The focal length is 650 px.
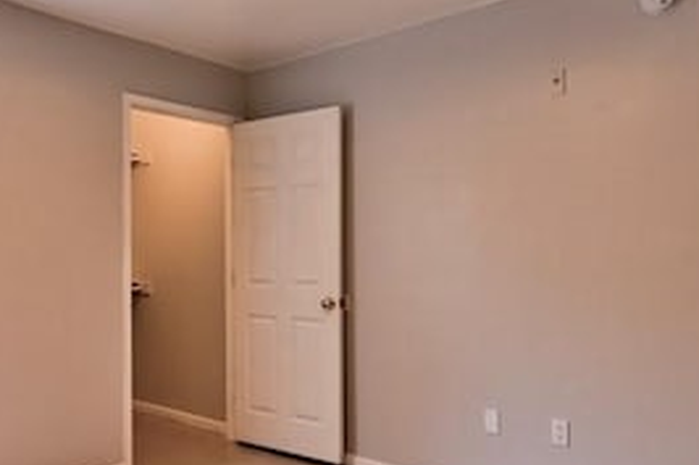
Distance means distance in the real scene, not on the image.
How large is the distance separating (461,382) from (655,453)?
2.90 feet

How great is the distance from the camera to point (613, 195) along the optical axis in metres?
2.94

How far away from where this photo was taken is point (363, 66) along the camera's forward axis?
3.74m

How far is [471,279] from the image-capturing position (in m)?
3.32

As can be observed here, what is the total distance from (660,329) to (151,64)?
2875 mm

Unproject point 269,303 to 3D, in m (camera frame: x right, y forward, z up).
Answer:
(-0.52, 3.99, -0.45)

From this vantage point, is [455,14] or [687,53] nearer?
[687,53]

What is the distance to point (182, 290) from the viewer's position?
184 inches

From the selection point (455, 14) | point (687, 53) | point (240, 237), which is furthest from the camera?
point (240, 237)

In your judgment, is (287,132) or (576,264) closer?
(576,264)

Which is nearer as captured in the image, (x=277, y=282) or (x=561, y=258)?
(x=561, y=258)

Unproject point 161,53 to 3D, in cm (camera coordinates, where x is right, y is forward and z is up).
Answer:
(-111, 371, 103)

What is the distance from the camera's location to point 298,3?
322cm

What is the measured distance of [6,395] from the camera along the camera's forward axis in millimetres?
2884

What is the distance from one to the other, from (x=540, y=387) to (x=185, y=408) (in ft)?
8.64

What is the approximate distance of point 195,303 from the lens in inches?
180

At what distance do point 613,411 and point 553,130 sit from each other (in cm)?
126

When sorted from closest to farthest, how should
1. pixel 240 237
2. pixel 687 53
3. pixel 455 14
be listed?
pixel 687 53 → pixel 455 14 → pixel 240 237

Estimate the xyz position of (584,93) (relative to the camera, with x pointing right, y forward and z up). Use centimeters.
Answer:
(100, 302, 60)

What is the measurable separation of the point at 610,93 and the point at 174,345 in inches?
130

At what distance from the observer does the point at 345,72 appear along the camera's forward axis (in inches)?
150

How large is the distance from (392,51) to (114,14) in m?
1.47

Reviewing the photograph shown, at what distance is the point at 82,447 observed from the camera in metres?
3.19
